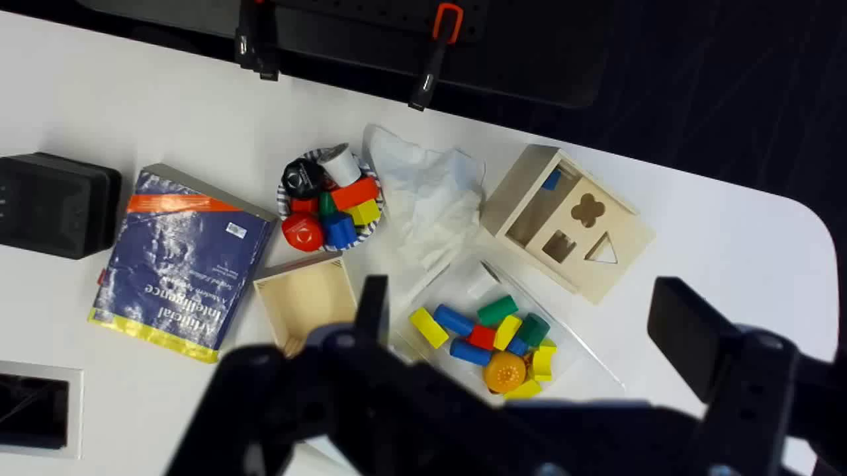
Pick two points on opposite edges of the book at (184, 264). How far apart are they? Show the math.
Physical size ≈ 18.0 cm
Opposite edges: (117, 239), (248, 288)
Apparent size = √((248 − 117)² + (288 − 239)²) = 140 px
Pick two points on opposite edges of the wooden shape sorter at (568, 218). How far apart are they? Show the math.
Physical size ≈ 13.1 cm
Opposite edges: (537, 261), (596, 182)
Apparent size = √((596 − 537)² + (261 − 182)²) = 99 px
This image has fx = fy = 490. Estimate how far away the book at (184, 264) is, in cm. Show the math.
Depth = focal length × physical size ÷ apparent size = 490 × 18.0 ÷ 140 = 63.0 cm
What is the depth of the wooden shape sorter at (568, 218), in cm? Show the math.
Depth = focal length × physical size ÷ apparent size = 490 × 13.1 ÷ 99 = 64.8 cm
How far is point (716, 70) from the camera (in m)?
1.547
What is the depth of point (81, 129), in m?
0.680
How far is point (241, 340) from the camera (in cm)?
75.3
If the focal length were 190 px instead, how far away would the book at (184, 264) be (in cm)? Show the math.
Depth = focal length × physical size ÷ apparent size = 190 × 18.0 ÷ 140 = 24.4 cm
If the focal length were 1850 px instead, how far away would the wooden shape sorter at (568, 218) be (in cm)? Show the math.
Depth = focal length × physical size ÷ apparent size = 1850 × 13.1 ÷ 99 = 244.8 cm
